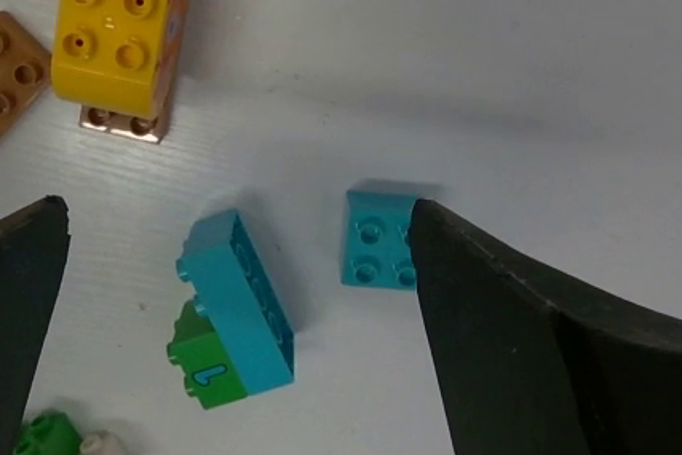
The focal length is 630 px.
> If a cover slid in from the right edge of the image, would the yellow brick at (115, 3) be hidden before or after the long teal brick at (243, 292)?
after
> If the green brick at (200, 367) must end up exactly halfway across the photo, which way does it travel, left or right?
right
